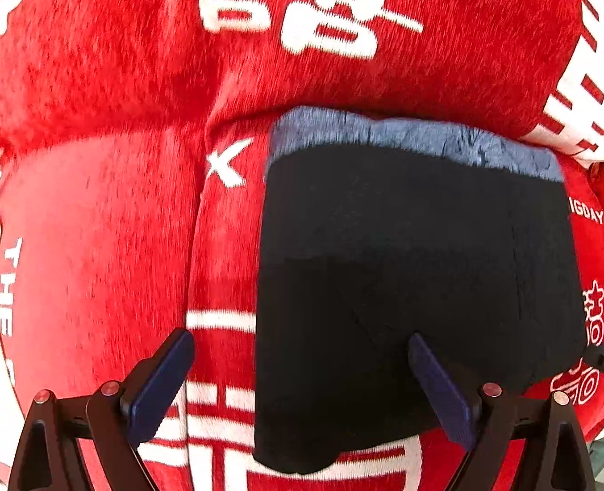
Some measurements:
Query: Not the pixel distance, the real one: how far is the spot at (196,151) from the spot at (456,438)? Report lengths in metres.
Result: I'd say 0.270m.
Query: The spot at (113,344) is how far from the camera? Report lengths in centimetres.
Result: The depth is 19.1cm.
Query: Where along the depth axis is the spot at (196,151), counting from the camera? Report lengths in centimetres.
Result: Roughly 23.3cm from the viewpoint.
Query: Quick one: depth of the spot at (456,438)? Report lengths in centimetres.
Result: Estimated at 6.2cm.
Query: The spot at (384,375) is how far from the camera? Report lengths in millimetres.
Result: The depth is 124mm.
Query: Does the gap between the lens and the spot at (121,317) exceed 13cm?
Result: yes
